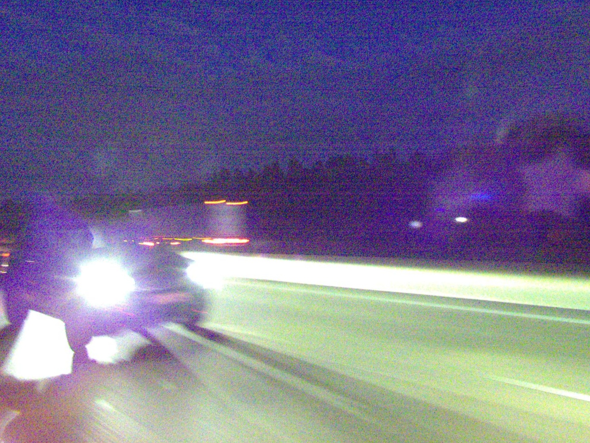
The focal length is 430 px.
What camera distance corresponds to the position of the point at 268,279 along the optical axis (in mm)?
13737

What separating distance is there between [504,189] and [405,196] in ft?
26.9

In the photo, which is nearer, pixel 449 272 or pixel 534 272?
pixel 534 272

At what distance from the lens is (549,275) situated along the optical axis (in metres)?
8.14

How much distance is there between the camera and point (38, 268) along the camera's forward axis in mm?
8817

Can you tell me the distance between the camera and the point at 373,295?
9.94 metres

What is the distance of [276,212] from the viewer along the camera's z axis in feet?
164

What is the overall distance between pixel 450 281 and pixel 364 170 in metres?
54.8

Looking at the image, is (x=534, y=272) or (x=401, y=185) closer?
(x=534, y=272)

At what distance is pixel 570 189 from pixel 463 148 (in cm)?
1266

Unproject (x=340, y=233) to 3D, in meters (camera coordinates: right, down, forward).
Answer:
(4.57, 1.14, 42.45)

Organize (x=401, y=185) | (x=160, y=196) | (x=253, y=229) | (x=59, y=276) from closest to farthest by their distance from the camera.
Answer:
(x=59, y=276), (x=253, y=229), (x=401, y=185), (x=160, y=196)

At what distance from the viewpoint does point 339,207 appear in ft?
146

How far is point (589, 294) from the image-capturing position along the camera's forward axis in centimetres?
759

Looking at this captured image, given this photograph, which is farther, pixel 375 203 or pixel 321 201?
pixel 321 201

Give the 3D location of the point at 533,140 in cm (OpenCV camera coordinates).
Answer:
(2447, -799, 4285)

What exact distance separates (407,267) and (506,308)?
2.83m

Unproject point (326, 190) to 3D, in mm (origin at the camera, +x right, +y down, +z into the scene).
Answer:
(3435, -3113, 45444)

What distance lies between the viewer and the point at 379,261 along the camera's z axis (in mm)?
11051

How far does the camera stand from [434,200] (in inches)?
1514

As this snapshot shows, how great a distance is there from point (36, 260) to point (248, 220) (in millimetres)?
27171

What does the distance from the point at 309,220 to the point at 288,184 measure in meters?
10.7

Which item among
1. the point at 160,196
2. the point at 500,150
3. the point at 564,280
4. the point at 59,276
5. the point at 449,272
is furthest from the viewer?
the point at 160,196
